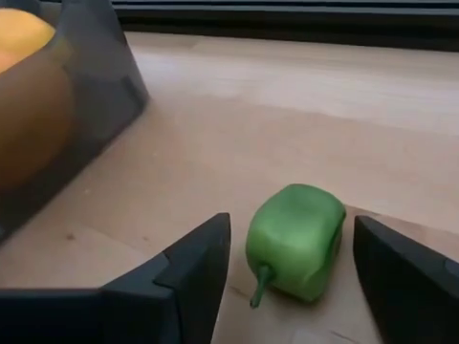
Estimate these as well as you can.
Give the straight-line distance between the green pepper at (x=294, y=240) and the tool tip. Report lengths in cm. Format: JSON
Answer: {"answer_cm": 2.6}
